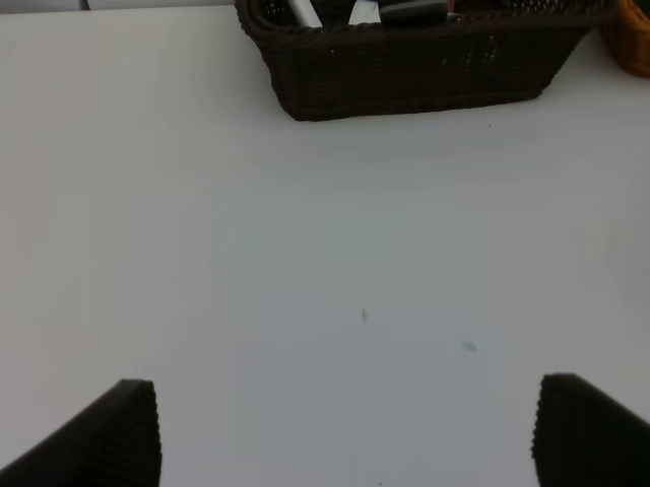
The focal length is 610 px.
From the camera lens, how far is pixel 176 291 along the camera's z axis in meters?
0.411

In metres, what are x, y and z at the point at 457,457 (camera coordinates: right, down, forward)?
(0.073, 0.120, 0.355)

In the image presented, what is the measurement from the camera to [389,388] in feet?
1.239

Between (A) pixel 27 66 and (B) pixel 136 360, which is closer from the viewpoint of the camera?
(B) pixel 136 360

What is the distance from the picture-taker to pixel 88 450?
0.092m

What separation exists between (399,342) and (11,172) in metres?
0.315

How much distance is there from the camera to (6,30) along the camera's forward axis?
57.8cm

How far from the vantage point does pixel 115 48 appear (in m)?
0.569

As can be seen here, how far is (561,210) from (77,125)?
0.384 meters

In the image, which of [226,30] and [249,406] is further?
[226,30]

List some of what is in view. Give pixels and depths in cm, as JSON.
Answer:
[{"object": "tan basket", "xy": [633, 47], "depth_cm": 51.4}, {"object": "dark basket", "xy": [426, 77], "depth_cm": 46.8}]

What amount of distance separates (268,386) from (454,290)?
5.64 inches

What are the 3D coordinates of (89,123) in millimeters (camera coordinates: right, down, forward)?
(-196, -101, 505)

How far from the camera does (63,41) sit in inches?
22.47

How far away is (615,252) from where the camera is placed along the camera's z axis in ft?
1.433

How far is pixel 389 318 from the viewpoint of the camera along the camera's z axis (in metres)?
0.411

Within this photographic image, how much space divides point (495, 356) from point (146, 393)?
31.6 cm
